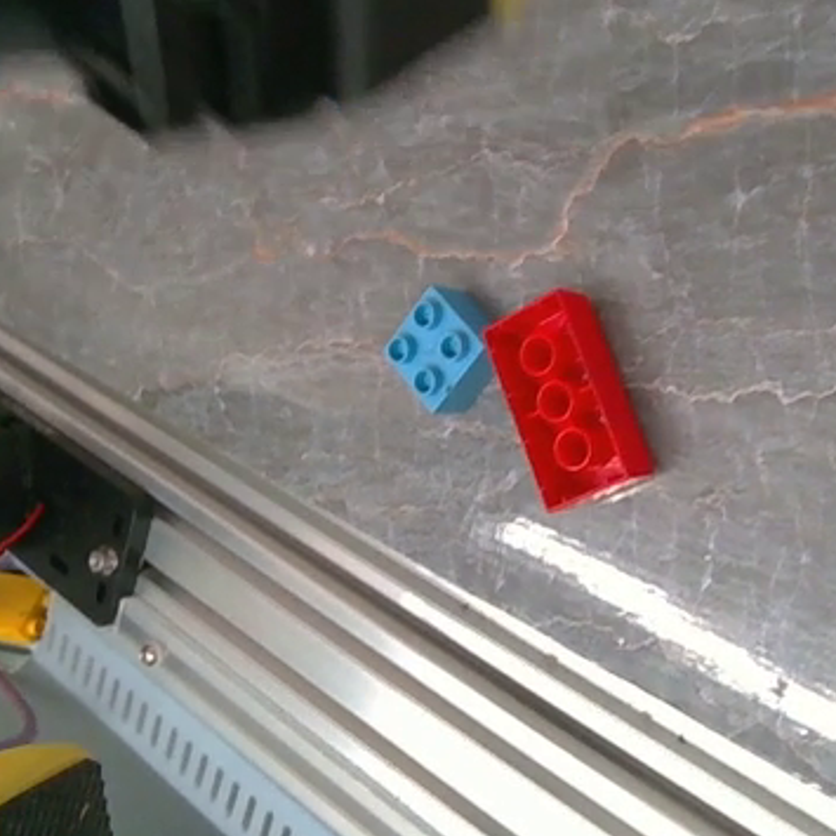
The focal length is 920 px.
If this photo were printed across a two-page spread, which page would the red lego at <552, 359> be on, left or right? Return JSON.

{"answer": "right"}

From the viewpoint of someone looking out from the camera, is the red lego at <552, 359> on their left or right? Return JSON.

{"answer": "right"}

